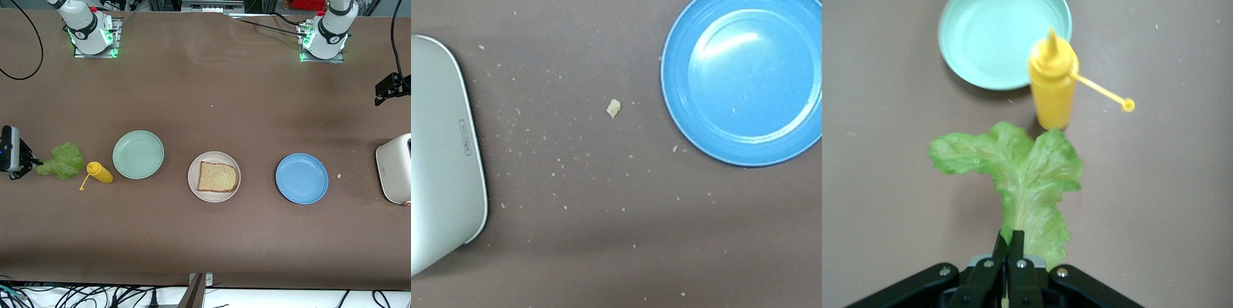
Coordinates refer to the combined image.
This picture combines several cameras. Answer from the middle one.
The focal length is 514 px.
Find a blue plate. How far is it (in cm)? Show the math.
Location: (755, 69)
Edges: (687, 138), (821, 4)
Size in the image = √((821 − 687)² + (138 − 4)²) = 190 px
Physical size ≈ 19.9 cm
Depth = focal length × physical size ÷ size in the image = 514 × 19.9 ÷ 190 = 53.8 cm
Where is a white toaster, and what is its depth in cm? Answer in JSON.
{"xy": [422, 148], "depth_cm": 43.1}
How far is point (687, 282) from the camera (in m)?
0.587
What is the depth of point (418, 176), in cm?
42.2
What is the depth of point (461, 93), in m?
0.536
